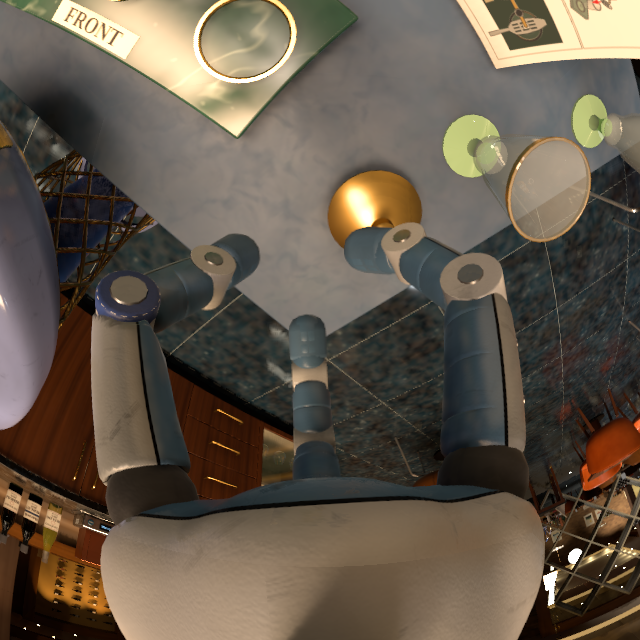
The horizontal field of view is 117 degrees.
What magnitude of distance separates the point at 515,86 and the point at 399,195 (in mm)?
178

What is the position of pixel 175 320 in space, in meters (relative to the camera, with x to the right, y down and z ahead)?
(-0.042, 0.000, 0.084)

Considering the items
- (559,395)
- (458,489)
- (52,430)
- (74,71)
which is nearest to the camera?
(458,489)

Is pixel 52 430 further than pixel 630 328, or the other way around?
pixel 630 328

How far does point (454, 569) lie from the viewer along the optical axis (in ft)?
0.079

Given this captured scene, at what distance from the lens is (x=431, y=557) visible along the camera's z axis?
0.080 ft

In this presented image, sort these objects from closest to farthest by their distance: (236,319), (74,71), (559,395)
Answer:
(74,71)
(236,319)
(559,395)

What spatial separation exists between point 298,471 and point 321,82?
0.936 feet

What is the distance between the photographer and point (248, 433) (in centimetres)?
172.4

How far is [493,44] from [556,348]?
7.329 feet

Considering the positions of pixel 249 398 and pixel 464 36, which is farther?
pixel 249 398

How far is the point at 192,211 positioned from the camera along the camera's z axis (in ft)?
0.965

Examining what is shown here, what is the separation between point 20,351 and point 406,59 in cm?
39.7

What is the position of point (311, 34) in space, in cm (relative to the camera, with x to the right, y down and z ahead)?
(-0.7, -22.4, 17.4)

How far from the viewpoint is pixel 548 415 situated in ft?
8.280

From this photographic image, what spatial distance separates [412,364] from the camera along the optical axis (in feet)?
5.692

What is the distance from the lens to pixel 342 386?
183.5cm

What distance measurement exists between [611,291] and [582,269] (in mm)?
473

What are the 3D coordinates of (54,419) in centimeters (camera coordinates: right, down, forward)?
(-102.2, 38.3, 86.3)

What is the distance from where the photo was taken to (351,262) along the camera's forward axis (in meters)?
0.121

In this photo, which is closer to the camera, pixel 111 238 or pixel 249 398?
pixel 111 238

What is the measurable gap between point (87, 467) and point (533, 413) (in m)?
3.321

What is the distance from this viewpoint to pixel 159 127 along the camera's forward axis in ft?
0.755
